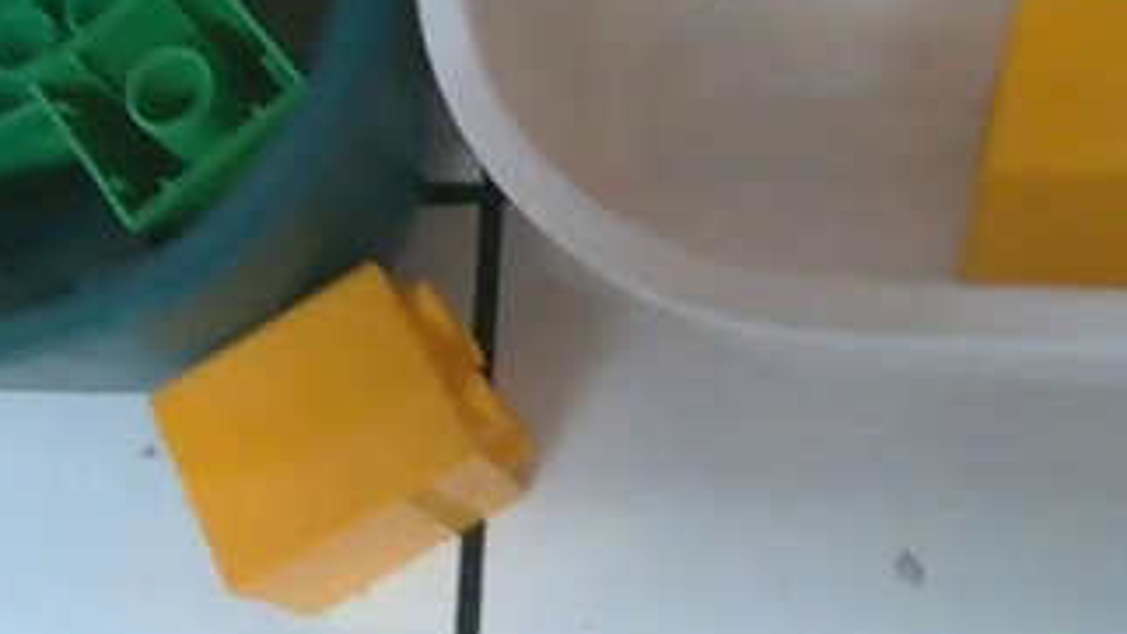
1. What's the minimum gripper opening that fits around the yellow lego (m)?
0.044 metres
2. How far does the yellow lego lie from the point of view of this shot (m)?
0.186 metres
